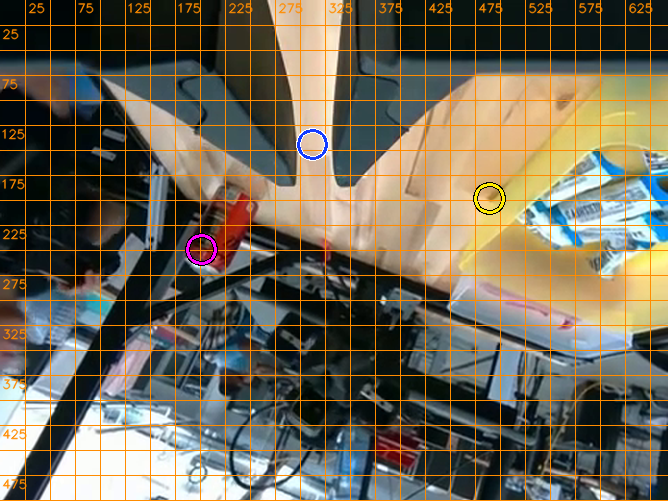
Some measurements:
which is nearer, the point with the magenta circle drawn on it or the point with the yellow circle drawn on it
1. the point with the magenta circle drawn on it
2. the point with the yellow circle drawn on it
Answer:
2
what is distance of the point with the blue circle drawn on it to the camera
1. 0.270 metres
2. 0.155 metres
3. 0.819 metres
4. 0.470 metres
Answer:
4
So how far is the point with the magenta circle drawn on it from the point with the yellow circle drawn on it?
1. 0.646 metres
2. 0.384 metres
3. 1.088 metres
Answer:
2
